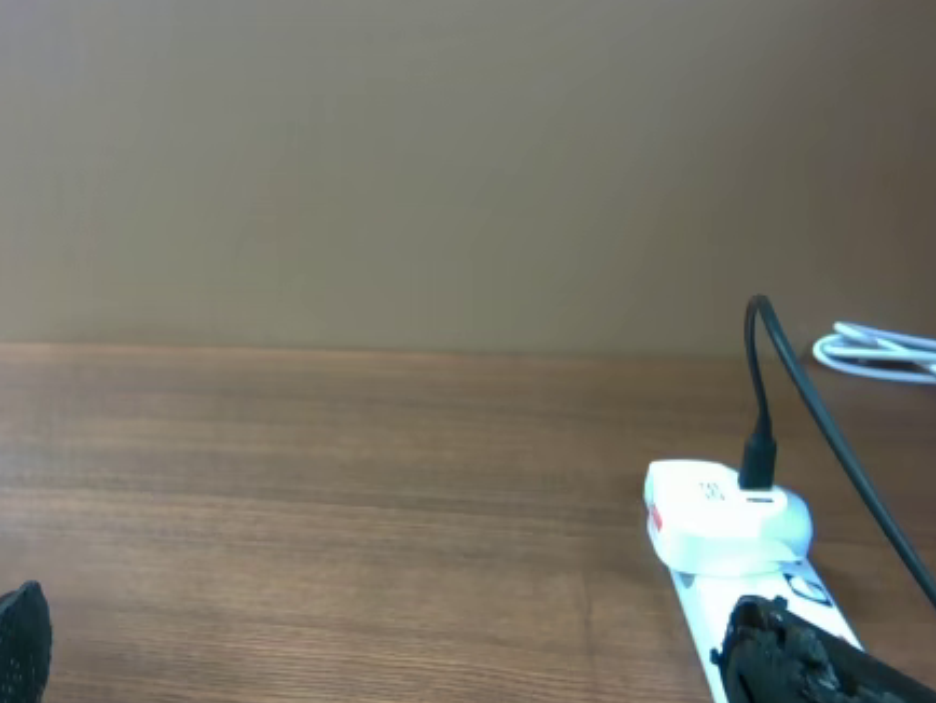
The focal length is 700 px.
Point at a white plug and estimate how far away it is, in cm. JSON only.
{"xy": [727, 531], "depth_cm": 32.7}
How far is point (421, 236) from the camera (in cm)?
60.6
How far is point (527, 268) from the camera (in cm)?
61.1
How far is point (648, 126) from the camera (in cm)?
55.3
